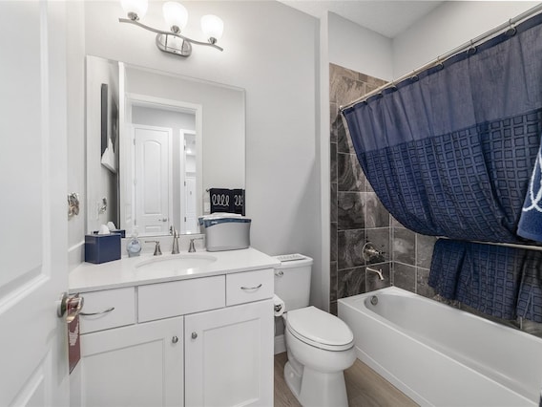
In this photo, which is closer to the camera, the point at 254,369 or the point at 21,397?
the point at 21,397

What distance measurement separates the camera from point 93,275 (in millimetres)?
1044

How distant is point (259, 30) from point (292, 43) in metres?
0.30

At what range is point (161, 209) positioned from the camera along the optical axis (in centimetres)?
155

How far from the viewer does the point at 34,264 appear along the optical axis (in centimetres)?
51

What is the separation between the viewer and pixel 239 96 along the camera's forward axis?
176cm

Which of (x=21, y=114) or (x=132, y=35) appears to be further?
(x=132, y=35)

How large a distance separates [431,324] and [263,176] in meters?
1.68

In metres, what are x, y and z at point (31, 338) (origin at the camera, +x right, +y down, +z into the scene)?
(-0.48, 0.27, 0.48)

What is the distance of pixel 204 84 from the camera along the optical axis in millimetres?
1643

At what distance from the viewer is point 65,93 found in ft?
2.24

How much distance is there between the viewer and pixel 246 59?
1.79 m

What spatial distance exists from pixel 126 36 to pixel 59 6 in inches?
36.6

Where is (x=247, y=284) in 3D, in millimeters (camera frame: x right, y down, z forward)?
(-119, 405, 1232)

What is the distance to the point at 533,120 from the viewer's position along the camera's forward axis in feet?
3.56

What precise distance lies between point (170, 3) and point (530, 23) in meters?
1.76

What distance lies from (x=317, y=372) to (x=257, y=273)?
71cm

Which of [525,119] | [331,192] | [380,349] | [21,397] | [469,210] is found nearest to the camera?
[21,397]

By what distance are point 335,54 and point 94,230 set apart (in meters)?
2.17

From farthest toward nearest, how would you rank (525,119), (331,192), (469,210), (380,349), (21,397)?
(331,192), (380,349), (469,210), (525,119), (21,397)

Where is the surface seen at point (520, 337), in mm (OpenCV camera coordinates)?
(1447, 778, 1443)

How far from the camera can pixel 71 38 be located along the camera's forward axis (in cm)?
113

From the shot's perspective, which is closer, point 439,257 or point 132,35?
point 132,35
